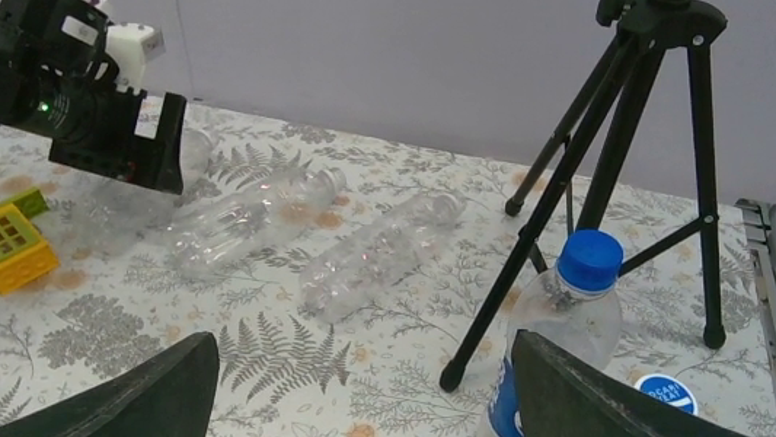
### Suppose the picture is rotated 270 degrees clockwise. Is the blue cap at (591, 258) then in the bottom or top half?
Top

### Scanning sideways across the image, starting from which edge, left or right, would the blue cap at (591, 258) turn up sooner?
Right

